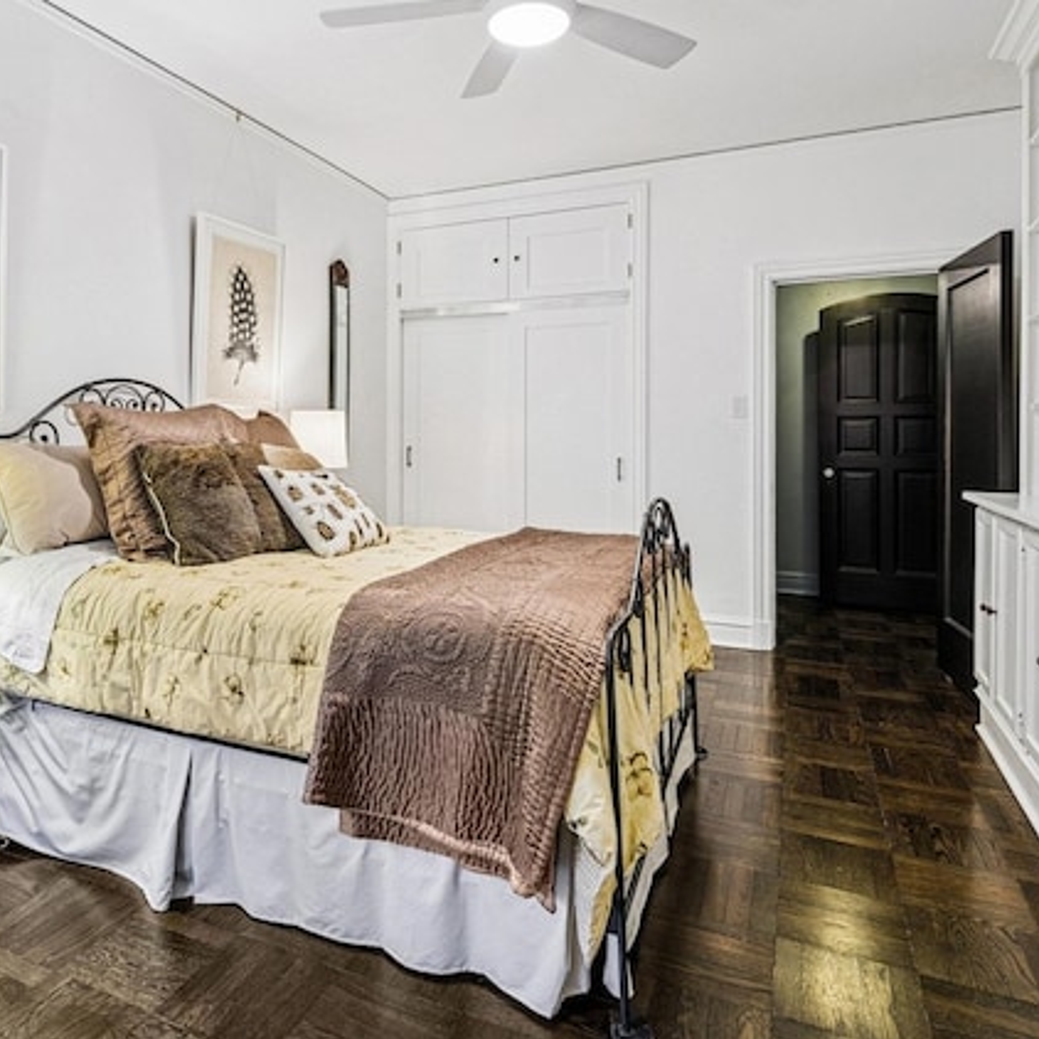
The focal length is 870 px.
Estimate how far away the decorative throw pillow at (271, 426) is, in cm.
371.0
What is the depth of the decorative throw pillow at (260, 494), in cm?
291.0
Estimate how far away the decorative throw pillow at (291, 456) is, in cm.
341.7
